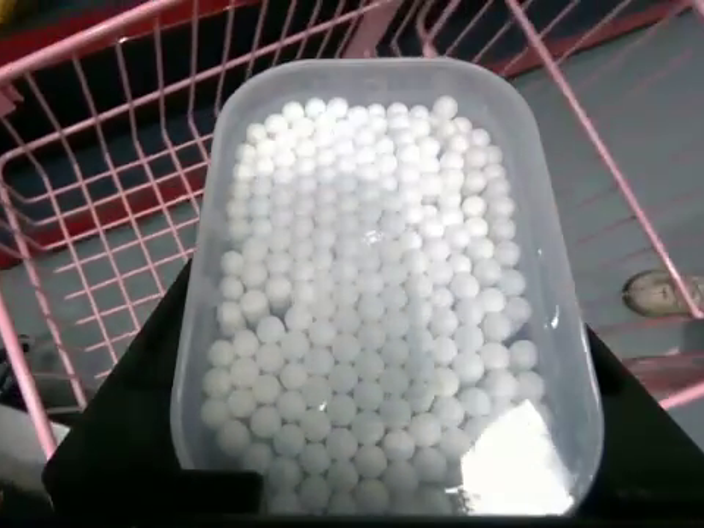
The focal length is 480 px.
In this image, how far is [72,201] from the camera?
33.69 inches

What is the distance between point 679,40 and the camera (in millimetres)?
1369

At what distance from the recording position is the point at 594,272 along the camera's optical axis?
3.831 ft

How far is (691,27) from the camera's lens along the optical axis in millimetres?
1383

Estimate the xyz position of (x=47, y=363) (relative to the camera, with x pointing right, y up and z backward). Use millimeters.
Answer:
(-611, -199, -916)

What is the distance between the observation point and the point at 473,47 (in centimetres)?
105.7

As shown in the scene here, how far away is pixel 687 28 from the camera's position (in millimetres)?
1382

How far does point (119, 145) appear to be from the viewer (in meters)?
0.886

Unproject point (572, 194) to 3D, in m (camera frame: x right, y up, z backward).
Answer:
(0.535, 0.170, -1.224)

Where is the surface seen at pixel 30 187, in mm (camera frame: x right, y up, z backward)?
(-600, 143, -847)

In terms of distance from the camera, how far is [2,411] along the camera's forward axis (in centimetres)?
65.8

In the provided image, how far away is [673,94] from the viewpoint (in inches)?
52.90
